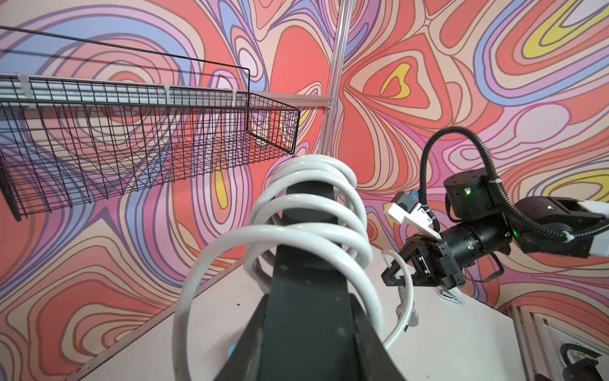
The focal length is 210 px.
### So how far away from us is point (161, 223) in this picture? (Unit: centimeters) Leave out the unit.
46.7

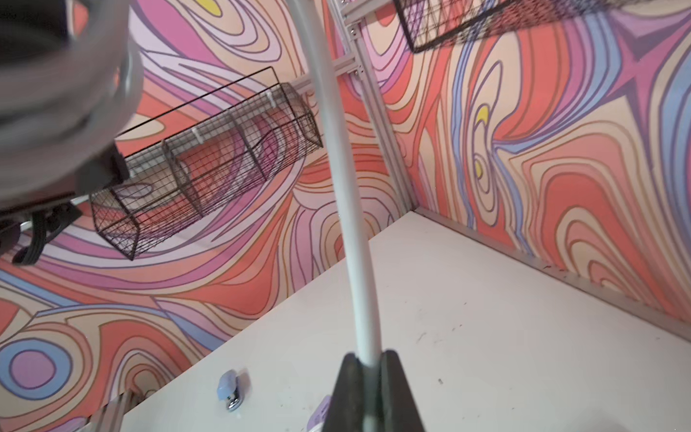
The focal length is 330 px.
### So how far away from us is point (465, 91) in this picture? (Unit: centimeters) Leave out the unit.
52.3

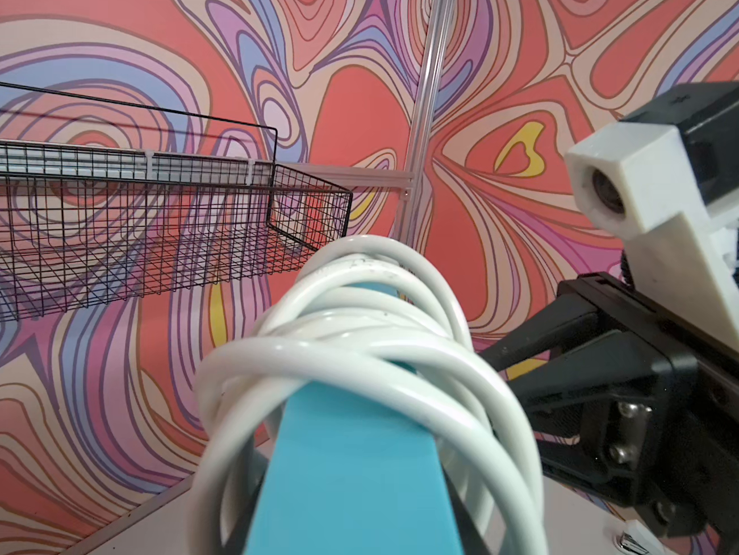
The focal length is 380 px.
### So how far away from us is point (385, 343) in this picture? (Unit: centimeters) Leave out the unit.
8.7

